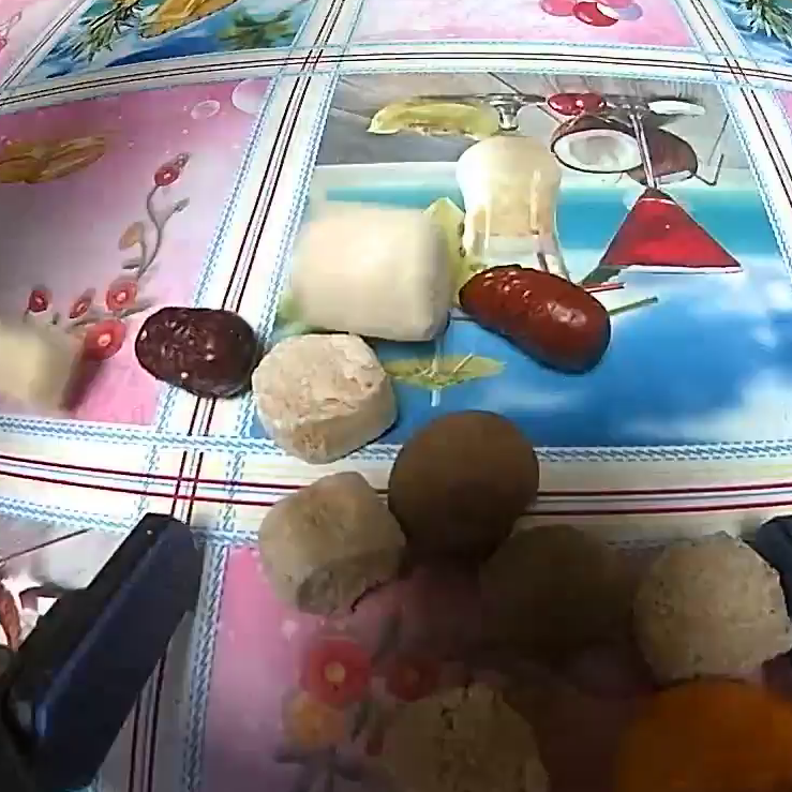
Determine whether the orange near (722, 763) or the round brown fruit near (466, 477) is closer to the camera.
the orange

